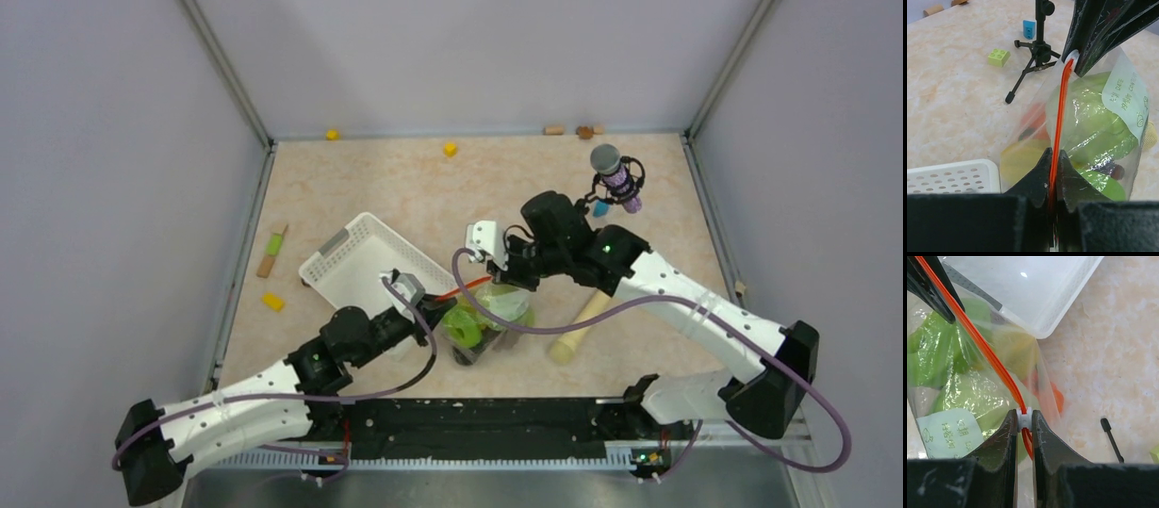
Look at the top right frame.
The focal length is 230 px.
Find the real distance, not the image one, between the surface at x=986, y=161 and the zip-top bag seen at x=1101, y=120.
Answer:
15.2 cm.
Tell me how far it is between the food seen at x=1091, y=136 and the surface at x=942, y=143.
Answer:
29.2 cm.
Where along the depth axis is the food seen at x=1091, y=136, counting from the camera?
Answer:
16.3 cm.
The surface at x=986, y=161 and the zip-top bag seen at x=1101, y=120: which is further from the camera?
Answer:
The surface at x=986, y=161.
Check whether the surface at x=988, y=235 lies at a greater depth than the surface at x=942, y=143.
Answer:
No.
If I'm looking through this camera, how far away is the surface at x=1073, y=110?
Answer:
17.1 cm.
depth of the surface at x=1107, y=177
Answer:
16.4 cm.
